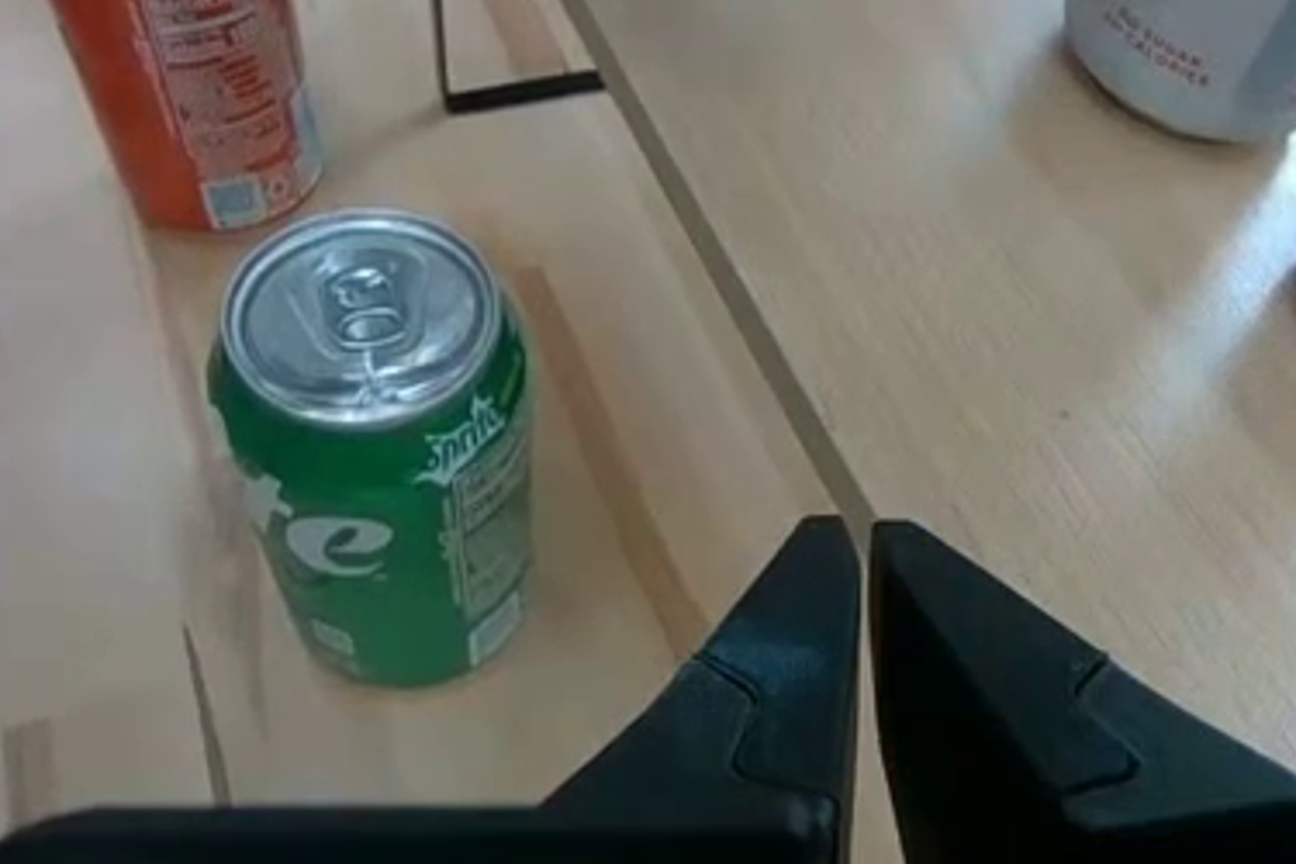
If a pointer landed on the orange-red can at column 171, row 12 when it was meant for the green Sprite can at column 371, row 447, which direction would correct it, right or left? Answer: right
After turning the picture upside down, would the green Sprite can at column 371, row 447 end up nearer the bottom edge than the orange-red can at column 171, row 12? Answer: no
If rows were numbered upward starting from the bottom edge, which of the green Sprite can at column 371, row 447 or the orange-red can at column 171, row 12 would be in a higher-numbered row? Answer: the orange-red can
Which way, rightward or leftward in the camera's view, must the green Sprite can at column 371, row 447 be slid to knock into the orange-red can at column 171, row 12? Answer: leftward
